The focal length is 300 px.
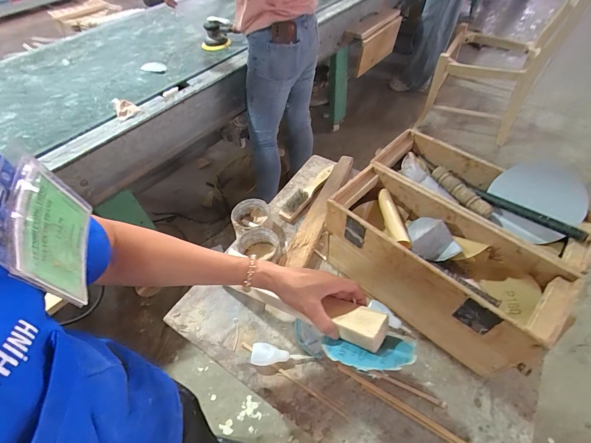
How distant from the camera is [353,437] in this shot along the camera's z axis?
1.384 ft

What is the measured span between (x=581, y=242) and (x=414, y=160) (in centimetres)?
26.2

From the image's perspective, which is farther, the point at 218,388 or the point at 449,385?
the point at 218,388

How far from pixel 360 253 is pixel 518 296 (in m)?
0.218

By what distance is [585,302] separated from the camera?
1180mm

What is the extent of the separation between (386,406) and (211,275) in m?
0.322

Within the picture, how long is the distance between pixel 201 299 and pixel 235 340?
104mm

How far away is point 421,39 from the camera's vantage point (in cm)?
187.4

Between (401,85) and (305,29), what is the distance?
1434mm

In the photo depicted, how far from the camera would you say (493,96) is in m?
2.265

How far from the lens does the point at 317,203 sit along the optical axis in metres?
0.662

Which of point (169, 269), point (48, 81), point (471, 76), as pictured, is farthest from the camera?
point (471, 76)

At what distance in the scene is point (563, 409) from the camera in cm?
96.5

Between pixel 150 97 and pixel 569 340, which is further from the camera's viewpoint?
pixel 569 340

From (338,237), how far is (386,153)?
0.563 ft

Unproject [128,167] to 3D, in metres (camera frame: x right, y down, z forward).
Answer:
(-0.564, -0.181, 1.017)

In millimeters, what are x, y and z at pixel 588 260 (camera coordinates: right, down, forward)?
(374, 50, 383)

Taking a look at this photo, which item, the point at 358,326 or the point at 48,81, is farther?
the point at 48,81

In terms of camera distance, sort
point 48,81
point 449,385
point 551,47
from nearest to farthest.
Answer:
point 449,385 < point 48,81 < point 551,47

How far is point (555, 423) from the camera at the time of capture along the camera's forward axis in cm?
93.9

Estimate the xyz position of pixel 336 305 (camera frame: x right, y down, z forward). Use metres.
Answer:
(0.058, 0.118, 0.424)

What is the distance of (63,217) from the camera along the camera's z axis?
23.1 centimetres

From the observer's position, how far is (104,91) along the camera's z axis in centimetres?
102.3
